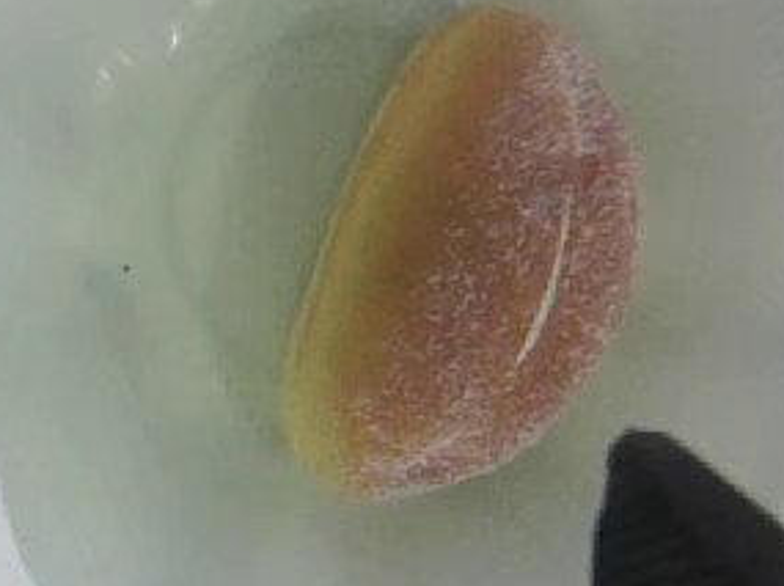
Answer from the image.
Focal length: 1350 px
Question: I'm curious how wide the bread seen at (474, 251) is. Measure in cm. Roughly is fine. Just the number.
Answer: 7

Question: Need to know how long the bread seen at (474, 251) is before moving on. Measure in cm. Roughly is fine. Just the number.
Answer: 11

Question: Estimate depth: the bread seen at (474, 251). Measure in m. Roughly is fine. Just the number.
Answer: 0.27

